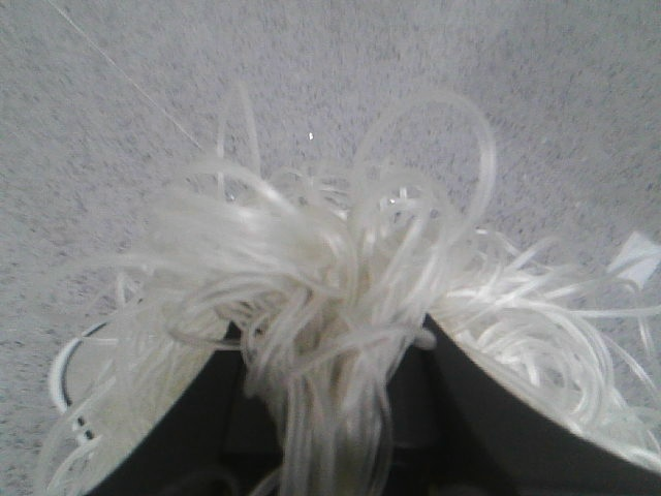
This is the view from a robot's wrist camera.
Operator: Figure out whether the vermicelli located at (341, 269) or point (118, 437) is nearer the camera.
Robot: vermicelli located at (341, 269)
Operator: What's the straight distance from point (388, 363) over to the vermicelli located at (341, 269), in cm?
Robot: 2.7
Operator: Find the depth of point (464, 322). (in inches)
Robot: 5.2
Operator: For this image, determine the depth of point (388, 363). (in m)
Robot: 0.091
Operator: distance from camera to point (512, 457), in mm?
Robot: 64
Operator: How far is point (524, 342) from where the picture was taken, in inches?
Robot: 5.8
